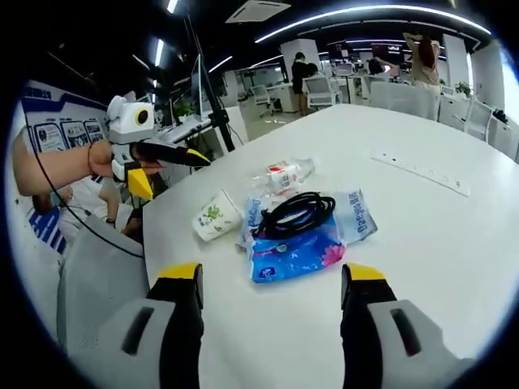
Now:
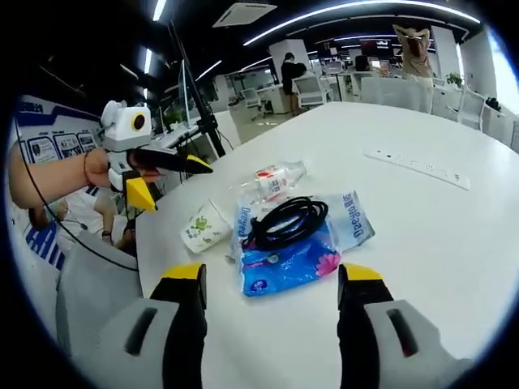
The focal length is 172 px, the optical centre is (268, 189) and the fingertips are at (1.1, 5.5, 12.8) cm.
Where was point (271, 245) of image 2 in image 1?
[280, 235]
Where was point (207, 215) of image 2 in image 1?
[219, 205]
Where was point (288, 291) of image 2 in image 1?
[295, 278]
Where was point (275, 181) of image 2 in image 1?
[285, 177]
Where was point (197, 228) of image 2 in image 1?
[209, 216]
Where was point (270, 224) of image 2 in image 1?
[279, 216]
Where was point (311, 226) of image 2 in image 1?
[319, 219]
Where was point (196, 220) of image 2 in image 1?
[209, 209]
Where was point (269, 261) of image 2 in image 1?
[278, 250]
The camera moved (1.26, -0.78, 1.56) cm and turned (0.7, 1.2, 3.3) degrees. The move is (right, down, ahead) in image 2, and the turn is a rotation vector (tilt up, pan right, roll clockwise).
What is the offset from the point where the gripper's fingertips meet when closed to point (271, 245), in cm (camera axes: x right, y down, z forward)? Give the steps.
Match in image 1: (280, 235)
Lens distortion: small
With the camera's turn undone = (280, 235) rotated by (-0.7, -1.2, -3.3) degrees = (279, 237)
Shift in x = 279 - 271 = 8 px, too small to triangulate
Depth by eye ≈ 19.9 cm
Right of the camera ≈ 0.3 cm
Down from the camera ≈ 6.8 cm
From the fingertips = (right, down, depth) - fingertips = (0.3, 6.8, 19.9) - (1.1, 5.5, 12.8) = (-0.8, 1.3, 7.1) cm
Is that point where the fingertips would close? no
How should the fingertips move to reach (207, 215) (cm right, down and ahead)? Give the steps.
Match in image 1: (219, 205)
Lens distortion: too large to triangulate
Depth by eye ≈ 25.6 cm
Right of the camera ≈ -9.6 cm
Down from the camera ≈ 4.2 cm
From the fingertips = (right, down, depth) - fingertips = (-9.6, 4.2, 25.6) - (1.1, 5.5, 12.8) = (-10.7, -1.3, 12.8) cm
Is that point where the fingertips would close? no
